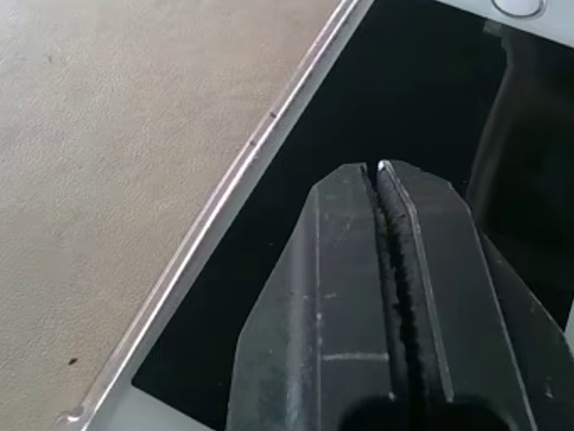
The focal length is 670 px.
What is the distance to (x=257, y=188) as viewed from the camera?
115mm

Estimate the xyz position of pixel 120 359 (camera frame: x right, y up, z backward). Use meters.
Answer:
(-0.024, -0.021, -0.102)

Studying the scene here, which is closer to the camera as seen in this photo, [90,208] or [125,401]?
[125,401]

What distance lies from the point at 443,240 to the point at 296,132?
0.056 m

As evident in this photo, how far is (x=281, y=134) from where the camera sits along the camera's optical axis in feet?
0.395

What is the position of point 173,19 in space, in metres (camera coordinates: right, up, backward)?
(-0.025, 0.043, -0.144)

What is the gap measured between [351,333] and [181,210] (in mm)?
63

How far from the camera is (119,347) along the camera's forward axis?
0.340 ft

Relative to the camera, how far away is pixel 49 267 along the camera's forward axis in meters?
0.112

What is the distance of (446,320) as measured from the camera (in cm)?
6.2

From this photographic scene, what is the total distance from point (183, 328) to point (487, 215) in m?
0.053

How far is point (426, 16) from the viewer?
0.445 feet

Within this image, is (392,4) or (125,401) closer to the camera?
(125,401)

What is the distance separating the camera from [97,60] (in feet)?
0.447

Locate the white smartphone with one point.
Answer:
[448,164]

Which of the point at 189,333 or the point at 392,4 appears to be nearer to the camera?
the point at 189,333

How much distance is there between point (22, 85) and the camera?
0.432 ft
